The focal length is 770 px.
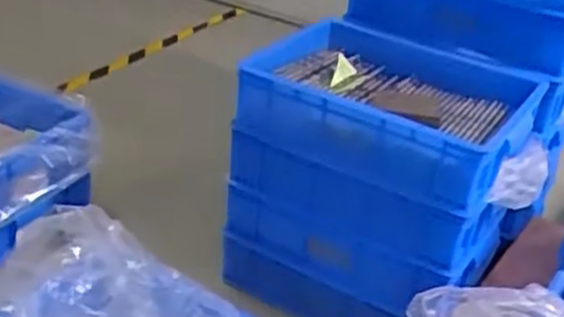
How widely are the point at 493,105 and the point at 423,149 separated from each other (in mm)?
177

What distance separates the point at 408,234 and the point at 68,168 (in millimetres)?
615

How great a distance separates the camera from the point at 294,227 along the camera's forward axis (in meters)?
1.21

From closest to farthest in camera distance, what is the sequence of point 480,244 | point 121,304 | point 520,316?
point 121,304, point 520,316, point 480,244

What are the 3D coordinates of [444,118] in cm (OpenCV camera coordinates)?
(23.7, -5.9, 112.6)

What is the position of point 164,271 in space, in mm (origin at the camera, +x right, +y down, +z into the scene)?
(-127, 122, 834)

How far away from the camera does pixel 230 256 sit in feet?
4.34

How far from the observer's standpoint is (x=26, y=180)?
1.26 m

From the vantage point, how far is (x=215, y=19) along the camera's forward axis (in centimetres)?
252.2

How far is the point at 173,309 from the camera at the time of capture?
814mm

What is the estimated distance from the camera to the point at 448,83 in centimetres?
121.9

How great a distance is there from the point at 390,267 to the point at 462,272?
10.3cm

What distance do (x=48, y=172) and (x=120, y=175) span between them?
1.439ft

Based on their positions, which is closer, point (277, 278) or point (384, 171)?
point (384, 171)

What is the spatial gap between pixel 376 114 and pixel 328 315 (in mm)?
384

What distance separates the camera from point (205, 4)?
2.76 meters

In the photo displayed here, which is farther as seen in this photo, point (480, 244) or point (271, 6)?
point (271, 6)

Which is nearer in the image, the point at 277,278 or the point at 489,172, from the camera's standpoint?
the point at 489,172

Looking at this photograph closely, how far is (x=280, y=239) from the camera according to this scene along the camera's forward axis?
1.24 meters

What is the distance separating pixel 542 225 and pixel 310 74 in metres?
0.51

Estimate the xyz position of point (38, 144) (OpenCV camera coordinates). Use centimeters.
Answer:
(-42.0, -2.4, 132.5)

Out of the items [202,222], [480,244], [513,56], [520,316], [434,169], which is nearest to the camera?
[520,316]

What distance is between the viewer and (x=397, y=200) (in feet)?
3.53
